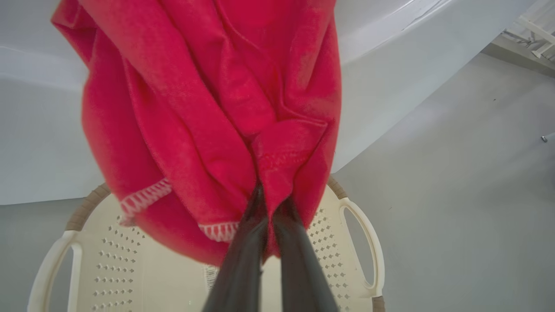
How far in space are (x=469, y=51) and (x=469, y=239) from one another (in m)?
0.52

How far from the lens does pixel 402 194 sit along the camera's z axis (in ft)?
1.64

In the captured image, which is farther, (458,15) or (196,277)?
(196,277)

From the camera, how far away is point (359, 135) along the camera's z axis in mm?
268

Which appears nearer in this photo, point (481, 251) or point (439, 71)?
point (439, 71)

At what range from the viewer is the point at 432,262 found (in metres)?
0.43

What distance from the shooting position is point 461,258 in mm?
451

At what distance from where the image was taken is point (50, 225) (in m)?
0.30

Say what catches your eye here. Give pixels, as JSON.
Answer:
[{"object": "clothes", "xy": [207, 108]}, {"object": "basket", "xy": [108, 268]}]

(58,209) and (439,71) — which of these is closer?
(439,71)

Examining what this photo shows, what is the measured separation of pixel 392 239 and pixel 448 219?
0.19m

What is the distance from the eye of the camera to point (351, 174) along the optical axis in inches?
19.41

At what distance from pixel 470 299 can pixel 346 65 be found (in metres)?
0.56

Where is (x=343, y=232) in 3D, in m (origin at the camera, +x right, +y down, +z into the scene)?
(0.083, 0.101, 0.260)

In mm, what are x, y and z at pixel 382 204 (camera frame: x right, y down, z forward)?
(239, 122, 472)

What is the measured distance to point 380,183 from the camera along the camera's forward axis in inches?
19.75

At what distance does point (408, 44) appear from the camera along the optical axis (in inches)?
6.09

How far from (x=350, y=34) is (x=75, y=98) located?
205 mm
